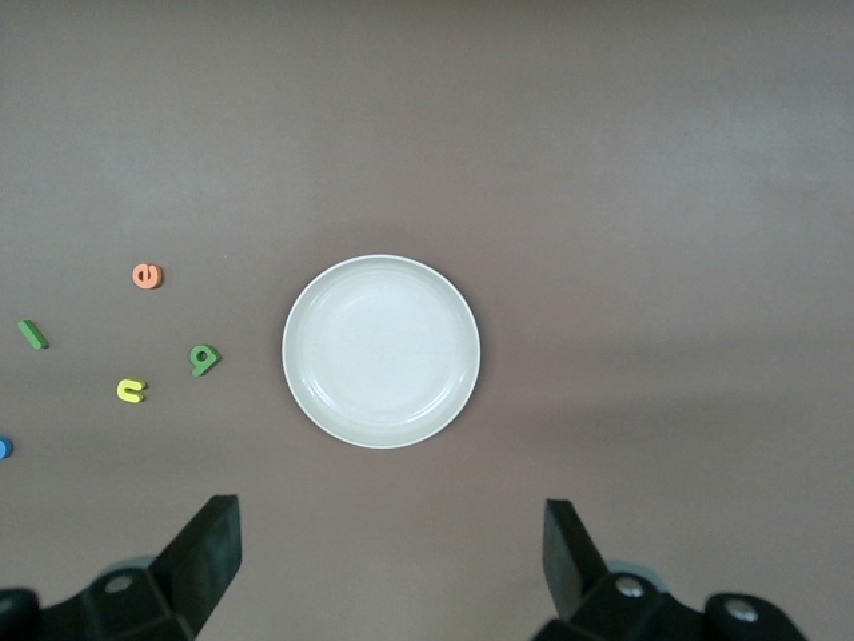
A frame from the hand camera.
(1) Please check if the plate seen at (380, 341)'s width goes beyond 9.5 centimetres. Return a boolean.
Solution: true
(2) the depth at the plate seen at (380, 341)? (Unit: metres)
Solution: 0.537 metres
